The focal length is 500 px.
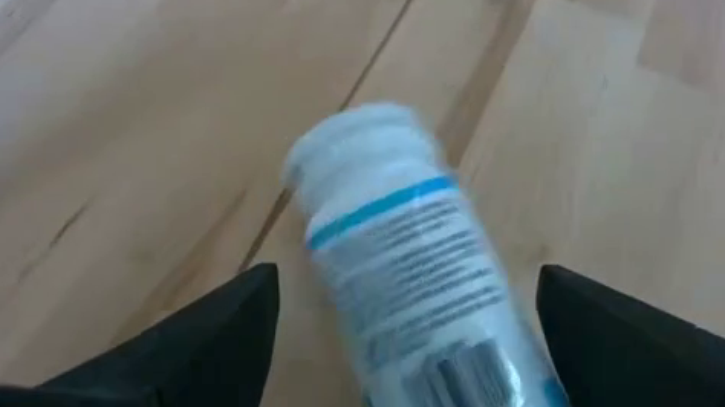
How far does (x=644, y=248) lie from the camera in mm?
151

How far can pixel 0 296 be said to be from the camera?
0.137m

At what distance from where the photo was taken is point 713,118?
0.174 metres

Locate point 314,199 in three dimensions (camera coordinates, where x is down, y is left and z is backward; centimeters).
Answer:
(-0.1, 1.0, -10.7)

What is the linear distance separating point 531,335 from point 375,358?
28mm

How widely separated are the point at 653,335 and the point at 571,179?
97 millimetres

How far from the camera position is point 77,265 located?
0.141 m

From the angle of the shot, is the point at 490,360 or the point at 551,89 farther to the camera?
the point at 551,89

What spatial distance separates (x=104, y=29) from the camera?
0.179m

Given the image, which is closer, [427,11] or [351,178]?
[351,178]

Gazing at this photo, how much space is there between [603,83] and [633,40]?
2.7 cm

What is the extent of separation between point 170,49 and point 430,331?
0.474 feet

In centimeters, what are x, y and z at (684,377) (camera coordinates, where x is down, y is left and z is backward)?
(2.3, -4.2, -6.4)

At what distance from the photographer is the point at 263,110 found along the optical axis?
0.544 ft

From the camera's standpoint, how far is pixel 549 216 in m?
0.154

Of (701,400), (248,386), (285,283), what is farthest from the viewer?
(285,283)

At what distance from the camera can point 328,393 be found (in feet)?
0.422

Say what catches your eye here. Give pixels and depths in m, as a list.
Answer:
- bottle (418, 308): 0.085 m
